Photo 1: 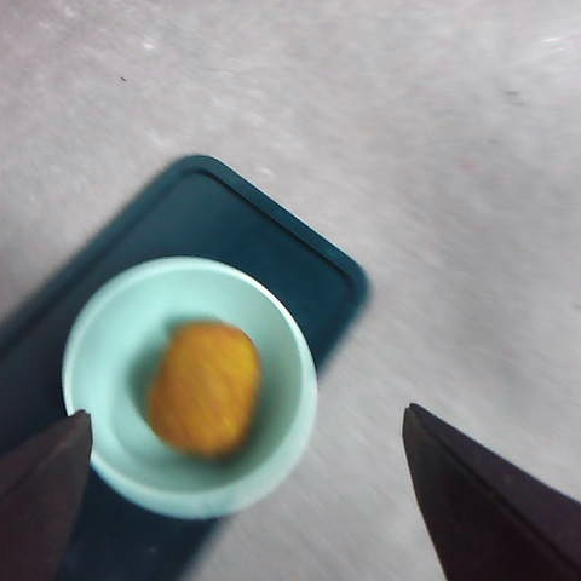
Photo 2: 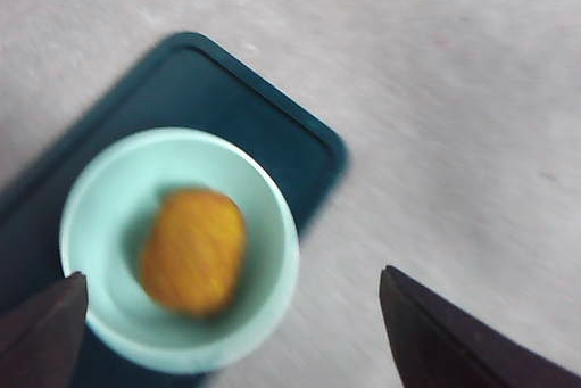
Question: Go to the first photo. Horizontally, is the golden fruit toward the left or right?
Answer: Left

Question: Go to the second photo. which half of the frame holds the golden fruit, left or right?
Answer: Left

